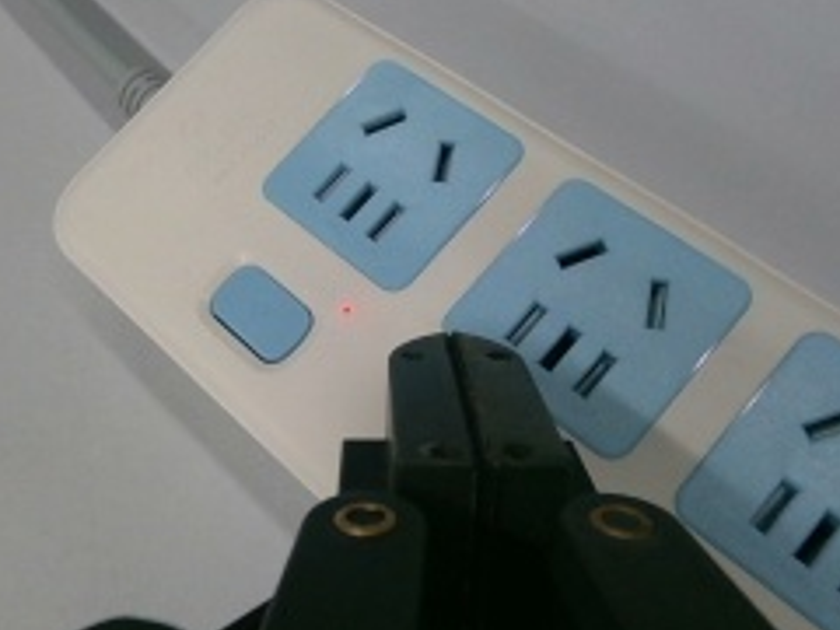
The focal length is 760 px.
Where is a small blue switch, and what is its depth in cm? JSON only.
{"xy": [260, 313], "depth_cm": 12.6}
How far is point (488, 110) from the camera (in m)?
0.13
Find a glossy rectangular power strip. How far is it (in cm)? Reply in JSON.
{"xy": [327, 208], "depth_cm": 12.9}
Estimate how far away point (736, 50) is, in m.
0.15
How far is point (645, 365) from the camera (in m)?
0.11
